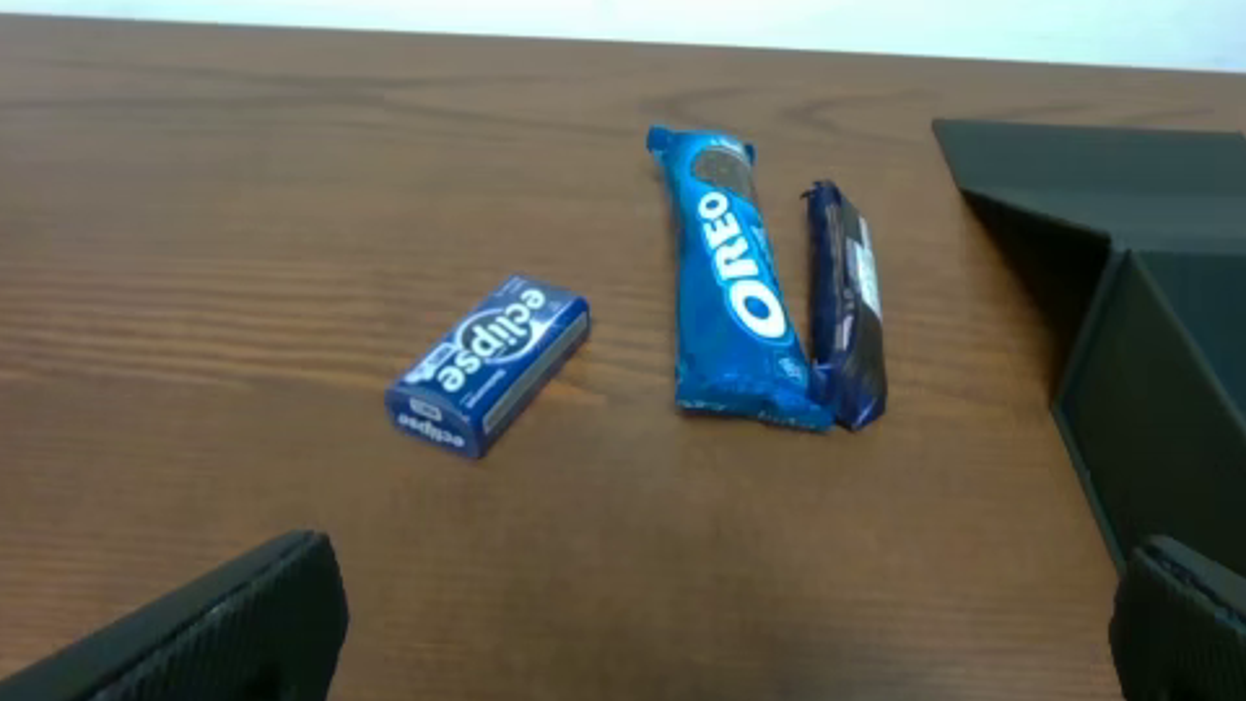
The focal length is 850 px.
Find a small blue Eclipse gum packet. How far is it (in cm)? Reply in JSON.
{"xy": [465, 388], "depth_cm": 29.6}
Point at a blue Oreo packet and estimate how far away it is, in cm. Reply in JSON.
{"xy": [743, 369], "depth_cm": 30.0}
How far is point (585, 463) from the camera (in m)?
0.302
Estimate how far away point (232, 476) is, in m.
0.289
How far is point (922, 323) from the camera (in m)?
0.373
